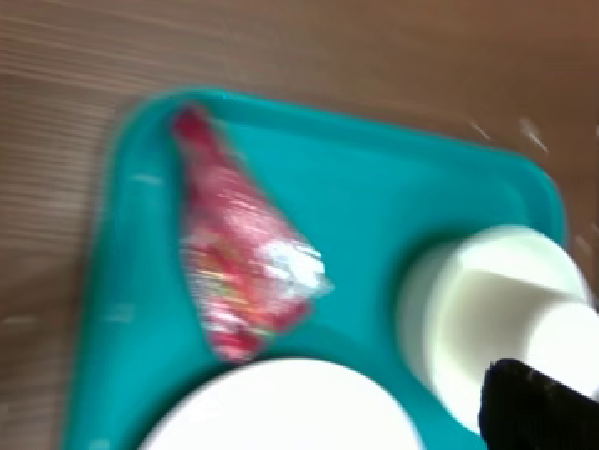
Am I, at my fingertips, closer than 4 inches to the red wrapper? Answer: no
